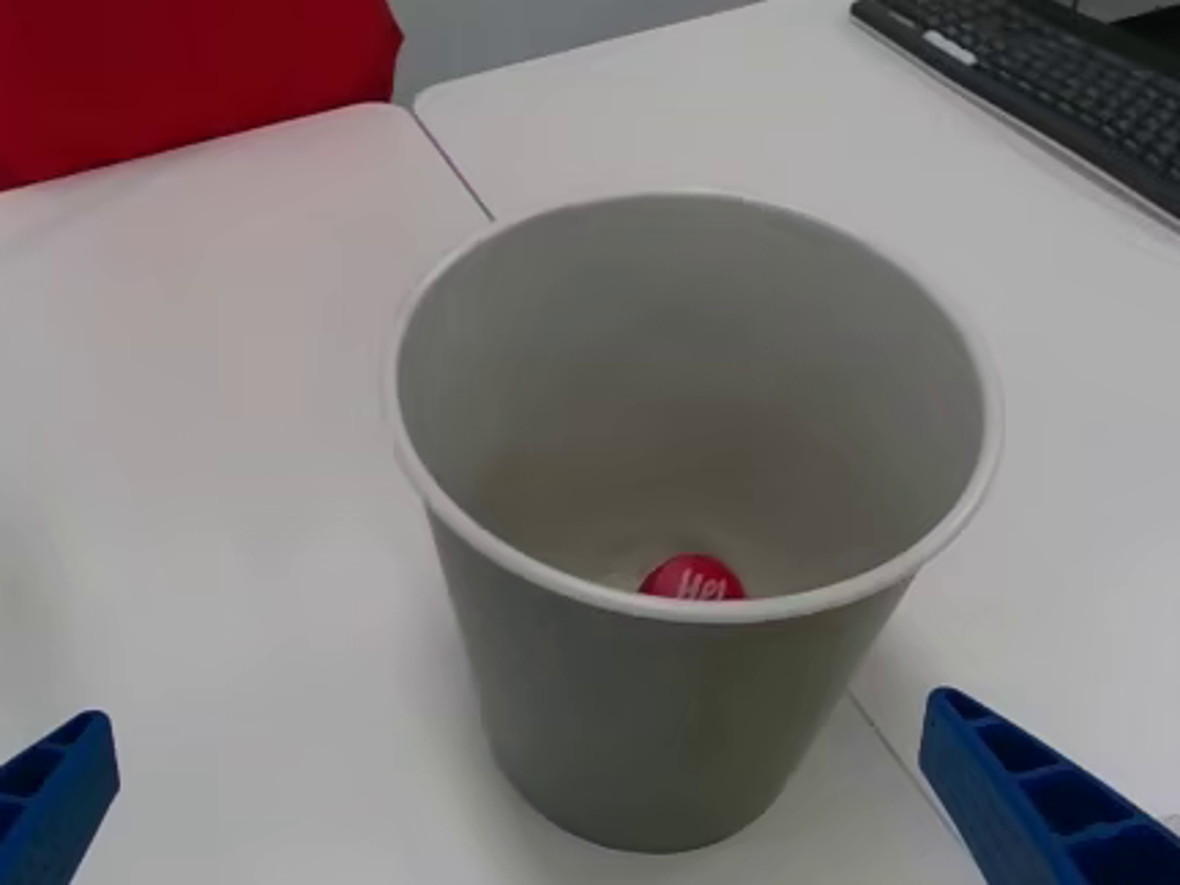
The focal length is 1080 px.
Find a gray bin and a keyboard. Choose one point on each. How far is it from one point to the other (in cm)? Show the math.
Gray bin: at (686, 725), depth ≈ 36.0 cm
Keyboard: at (1044, 80), depth ≈ 89.5 cm
Offset in the image plane ≈ 55.2 cm
Depth offset = 89.5 - 36.0 = 53.5 cm
Total distance = sqrt(offset in the image plane^2 + depth offset^2) = sqrt(55.2^2 + 53.5^2) = 76.9 cm
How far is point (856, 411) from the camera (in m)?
0.448
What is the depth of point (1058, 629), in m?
0.549
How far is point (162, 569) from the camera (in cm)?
58.3
